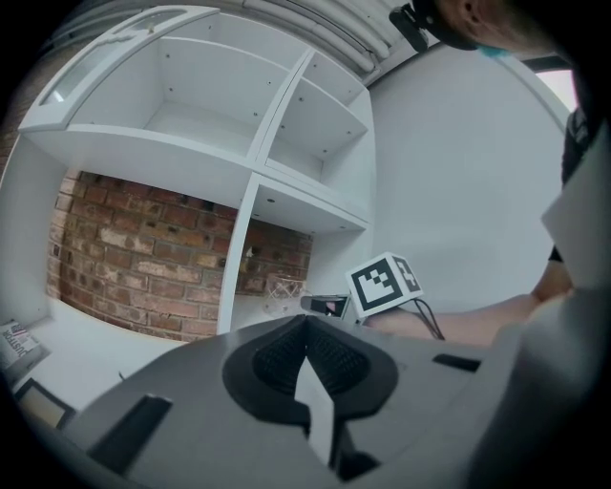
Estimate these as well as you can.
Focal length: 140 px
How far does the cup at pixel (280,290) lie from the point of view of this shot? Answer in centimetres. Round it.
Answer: Maybe 28 centimetres.
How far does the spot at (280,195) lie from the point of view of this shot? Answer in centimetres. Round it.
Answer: Maybe 23 centimetres.
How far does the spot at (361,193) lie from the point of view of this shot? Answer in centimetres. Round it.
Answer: Maybe 37 centimetres.
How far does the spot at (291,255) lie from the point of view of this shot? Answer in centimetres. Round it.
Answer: Maybe 57 centimetres.
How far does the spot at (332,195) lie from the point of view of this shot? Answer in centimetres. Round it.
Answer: Maybe 28 centimetres.
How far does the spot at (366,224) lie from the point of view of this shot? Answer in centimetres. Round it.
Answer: Maybe 33 centimetres.
